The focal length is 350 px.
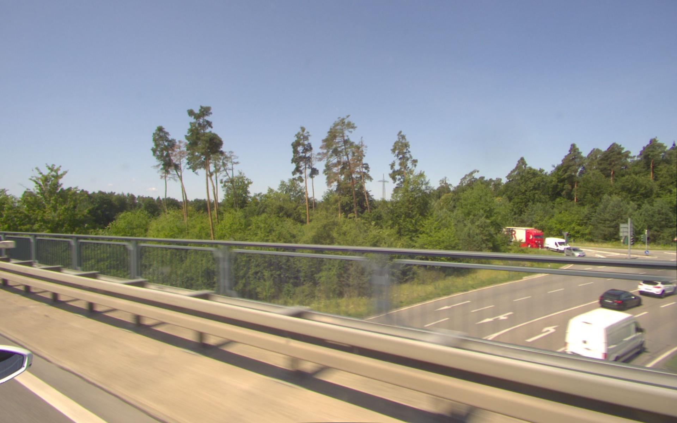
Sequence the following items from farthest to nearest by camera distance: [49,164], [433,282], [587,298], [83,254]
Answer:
1. [433,282]
2. [587,298]
3. [49,164]
4. [83,254]

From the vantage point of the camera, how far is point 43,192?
26.2 m

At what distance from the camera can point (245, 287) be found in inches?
1571

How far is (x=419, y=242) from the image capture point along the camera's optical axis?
49.0m

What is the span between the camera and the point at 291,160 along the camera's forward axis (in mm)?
62024

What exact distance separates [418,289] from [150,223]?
46341mm

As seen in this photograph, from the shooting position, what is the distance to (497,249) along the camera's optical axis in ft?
240

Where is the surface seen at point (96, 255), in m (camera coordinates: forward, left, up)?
(6.95, 4.86, -0.73)

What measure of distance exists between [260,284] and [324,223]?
11.5m

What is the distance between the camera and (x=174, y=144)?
58.4m

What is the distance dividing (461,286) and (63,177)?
3802 cm

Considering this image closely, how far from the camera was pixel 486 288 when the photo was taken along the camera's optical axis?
121 ft

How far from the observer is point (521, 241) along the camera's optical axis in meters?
67.6

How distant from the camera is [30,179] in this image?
2571 cm

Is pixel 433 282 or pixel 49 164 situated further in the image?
pixel 433 282

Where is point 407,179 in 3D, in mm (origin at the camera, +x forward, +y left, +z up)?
(61710, -12292, 6617)

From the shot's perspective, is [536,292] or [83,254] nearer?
[83,254]

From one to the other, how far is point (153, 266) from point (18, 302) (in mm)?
2440

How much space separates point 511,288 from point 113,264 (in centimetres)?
3868

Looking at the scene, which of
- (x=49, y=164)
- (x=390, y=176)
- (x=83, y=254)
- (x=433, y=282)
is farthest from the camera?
(x=390, y=176)

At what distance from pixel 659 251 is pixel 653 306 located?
50187 millimetres

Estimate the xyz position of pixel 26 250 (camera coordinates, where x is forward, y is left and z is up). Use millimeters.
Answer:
(9282, 8376, -845)

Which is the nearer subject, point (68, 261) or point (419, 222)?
point (68, 261)
